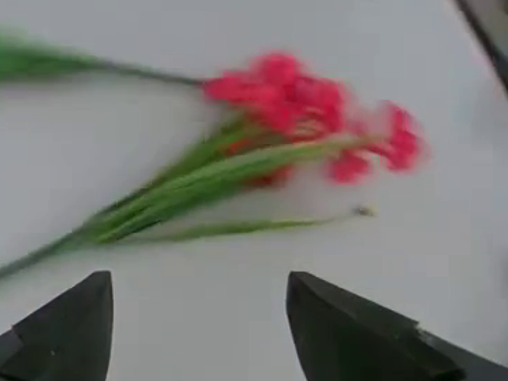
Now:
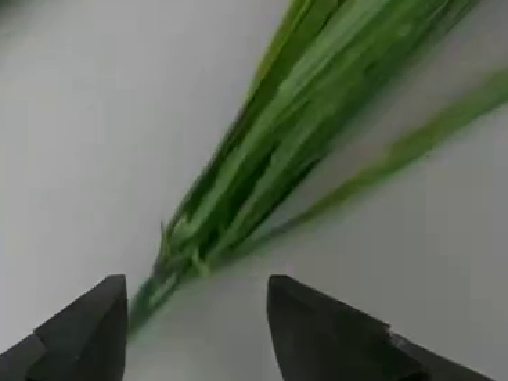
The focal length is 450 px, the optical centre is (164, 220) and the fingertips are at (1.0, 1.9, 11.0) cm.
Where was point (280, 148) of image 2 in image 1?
[150, 207]
